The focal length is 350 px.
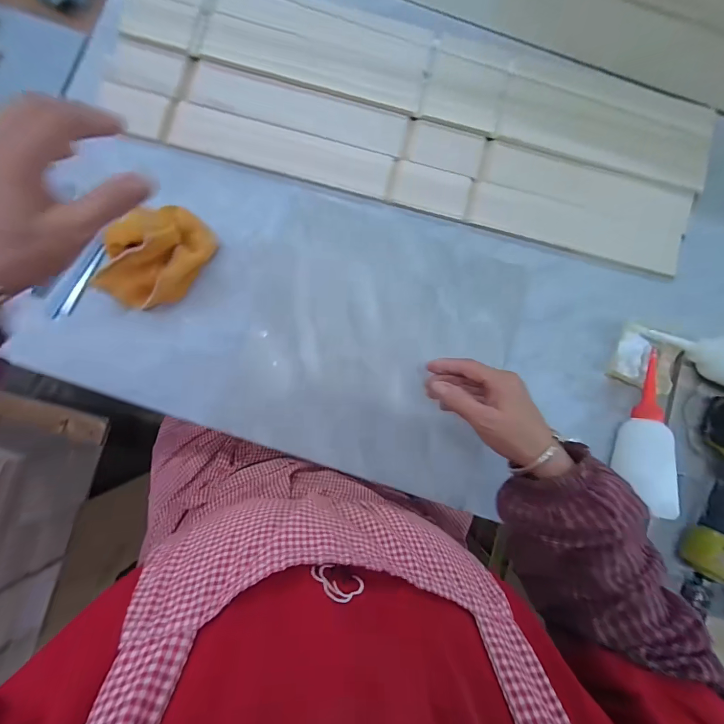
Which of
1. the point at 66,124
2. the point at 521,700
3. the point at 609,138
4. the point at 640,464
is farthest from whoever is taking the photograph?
the point at 609,138

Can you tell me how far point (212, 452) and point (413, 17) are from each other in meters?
0.610

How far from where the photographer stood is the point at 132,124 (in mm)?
416

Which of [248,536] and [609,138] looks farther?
[609,138]

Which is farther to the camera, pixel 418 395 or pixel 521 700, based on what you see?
pixel 418 395

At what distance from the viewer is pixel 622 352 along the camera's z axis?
1.417ft

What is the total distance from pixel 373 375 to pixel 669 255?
41.4cm

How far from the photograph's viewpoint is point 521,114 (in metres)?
0.443

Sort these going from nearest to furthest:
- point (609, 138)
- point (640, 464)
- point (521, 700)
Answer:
point (521, 700) < point (640, 464) < point (609, 138)

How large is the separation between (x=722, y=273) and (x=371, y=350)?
51.9cm

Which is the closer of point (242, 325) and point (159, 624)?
point (159, 624)

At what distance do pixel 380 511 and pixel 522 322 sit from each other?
0.973 ft

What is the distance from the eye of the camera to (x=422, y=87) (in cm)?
44.3

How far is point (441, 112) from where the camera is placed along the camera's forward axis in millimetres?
445

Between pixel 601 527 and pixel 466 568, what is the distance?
11.6 cm

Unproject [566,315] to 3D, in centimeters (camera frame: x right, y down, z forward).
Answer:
(25.2, -5.8, 43.4)

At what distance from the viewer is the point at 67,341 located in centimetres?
40.0

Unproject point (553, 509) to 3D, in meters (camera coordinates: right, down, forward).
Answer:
(0.158, 0.122, 0.291)

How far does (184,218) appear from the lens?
1.345ft

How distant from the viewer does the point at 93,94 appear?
1.373ft

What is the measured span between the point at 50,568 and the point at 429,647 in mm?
708

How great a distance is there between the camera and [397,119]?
0.442 metres

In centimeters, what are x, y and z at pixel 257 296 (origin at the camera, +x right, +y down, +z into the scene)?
(-12.4, -7.8, 41.7)
